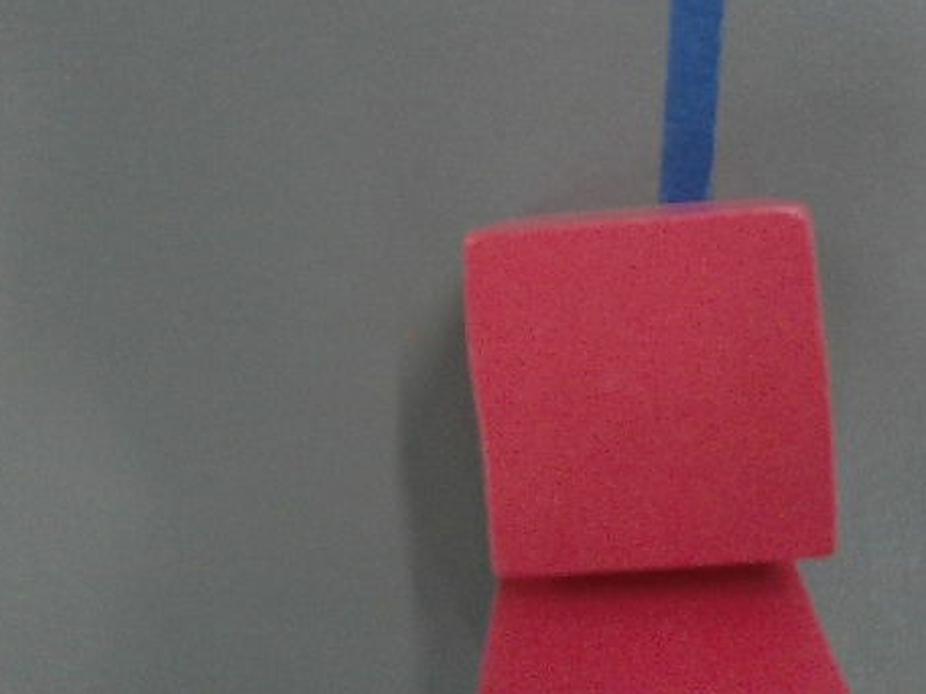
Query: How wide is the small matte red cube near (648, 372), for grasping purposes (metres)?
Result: 0.050 metres
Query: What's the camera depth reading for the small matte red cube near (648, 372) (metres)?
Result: 0.134 metres
